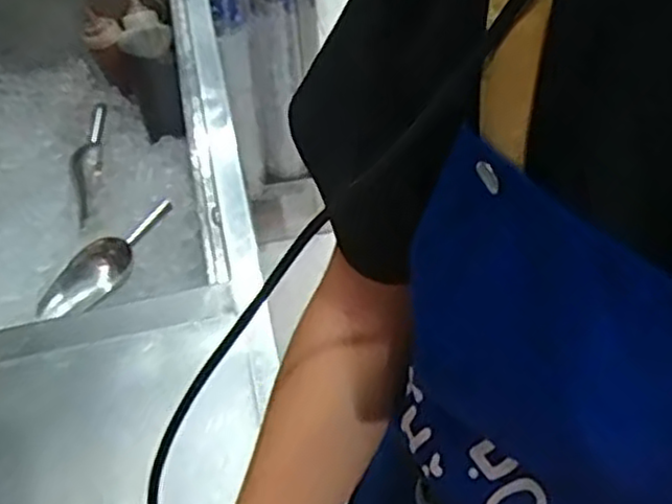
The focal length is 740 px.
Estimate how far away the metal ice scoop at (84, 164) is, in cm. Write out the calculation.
Endpoints: (95, 105), (83, 228)
Real size ~ 19.9 cm
Size in the image = sqrt((95 - 83)**2 + (228 - 105)**2) = 124 px
Depth = focal length * real size / size in the image = 740 * 19.9 / 124 = 118.8 cm
